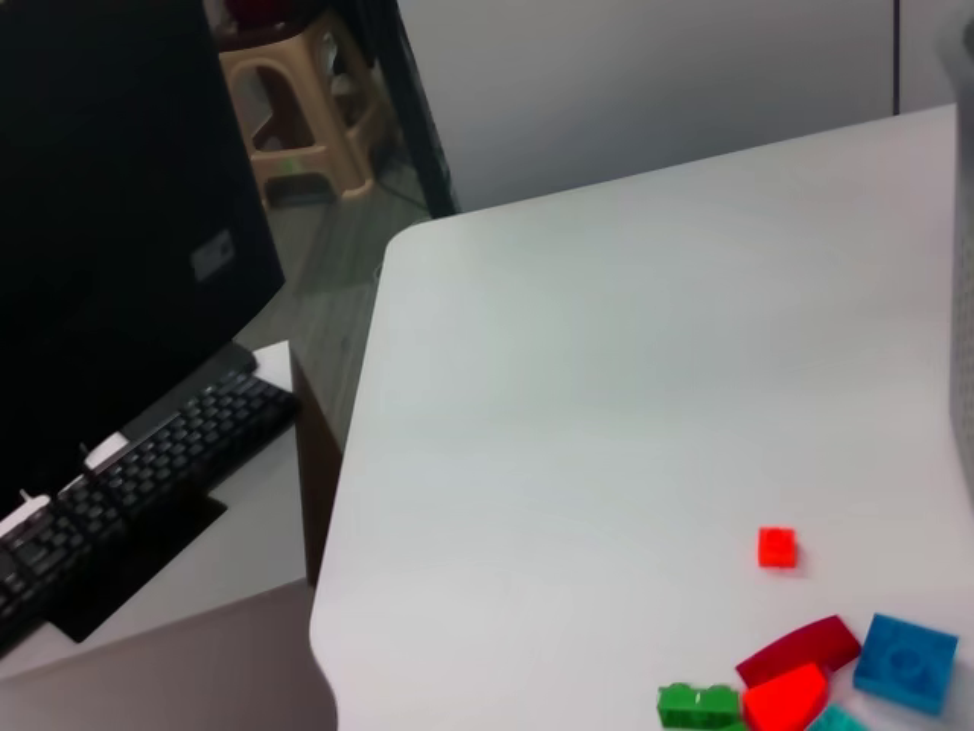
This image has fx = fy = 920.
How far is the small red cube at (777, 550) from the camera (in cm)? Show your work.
Real size ≈ 1.8 cm
Endpoints: (777, 527), (777, 567)
Size in the image = 567 - 527 = 40 px
Distance = focal length · real size / size in the image = 920 · 1.8 / 40 = 41.4 cm
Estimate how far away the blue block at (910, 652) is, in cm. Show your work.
Real size ≈ 3.2 cm
Endpoints: (894, 701), (919, 626)
Size in the image = √((919 - 894)² + (701 - 626)²) = 79 px
Distance = focal length · real size / size in the image = 920 · 3.2 / 79 = 37.3 cm
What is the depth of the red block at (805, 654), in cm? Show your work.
Real size ≈ 4.6 cm
Endpoints: (744, 680), (851, 635)
Size in the image = √((851 - 744)² + (680 - 635)²) = 116 px
Distance = focal length · real size / size in the image = 920 · 4.6 / 116 = 36.5 cm
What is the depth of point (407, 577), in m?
0.467
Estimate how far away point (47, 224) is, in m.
0.702
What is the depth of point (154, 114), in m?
0.753
